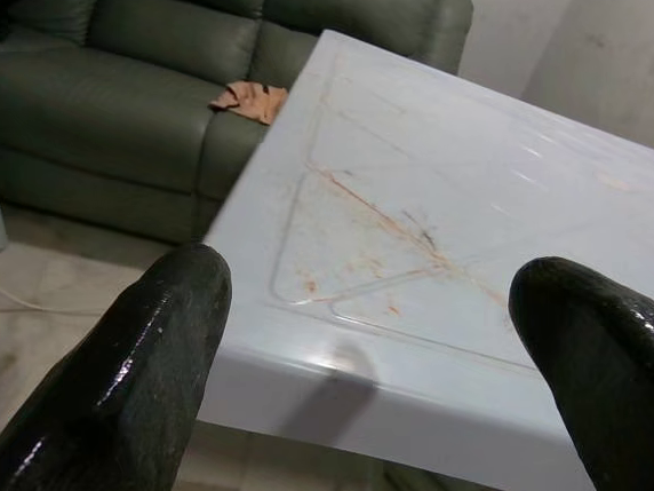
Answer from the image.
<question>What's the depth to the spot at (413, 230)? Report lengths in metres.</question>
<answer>The camera is 0.292 metres from the spot at (413, 230).</answer>
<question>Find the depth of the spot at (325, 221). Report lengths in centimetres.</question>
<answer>I'd estimate 26.7 centimetres.</answer>
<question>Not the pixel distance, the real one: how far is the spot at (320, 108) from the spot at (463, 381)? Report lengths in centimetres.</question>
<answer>Best guess: 32.2 centimetres.</answer>
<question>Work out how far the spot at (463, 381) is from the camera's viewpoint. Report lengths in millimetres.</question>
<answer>About 192 millimetres from the camera.</answer>
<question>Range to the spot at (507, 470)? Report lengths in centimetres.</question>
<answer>Estimated at 18.7 centimetres.</answer>
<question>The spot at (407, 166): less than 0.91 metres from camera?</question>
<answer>yes</answer>
